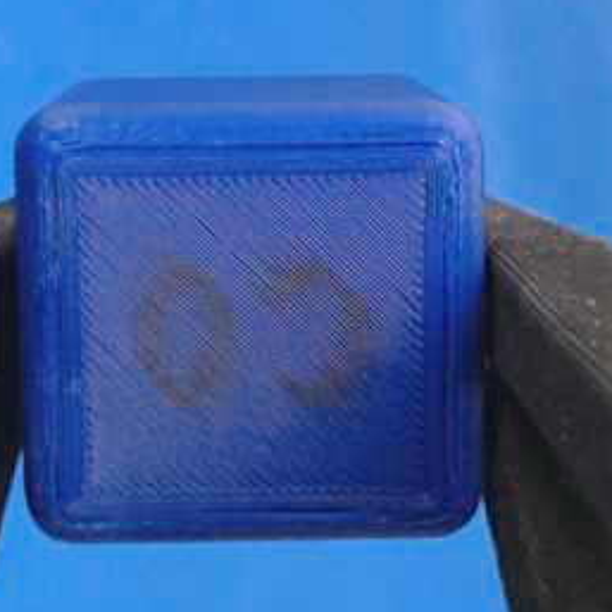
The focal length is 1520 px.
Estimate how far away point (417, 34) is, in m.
0.36
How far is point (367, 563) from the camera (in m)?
0.36
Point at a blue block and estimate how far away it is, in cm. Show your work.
Position in the image: (246, 308)
Opposite edges: (21, 311), (480, 306)
Size in the image = √((480 − 21)² + (311 − 306)²) = 459 px
Physical size ≈ 3.9 cm
Depth = focal length × physical size ÷ size in the image = 1520 × 3.9 ÷ 459 = 12.9 cm
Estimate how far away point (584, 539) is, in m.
0.13
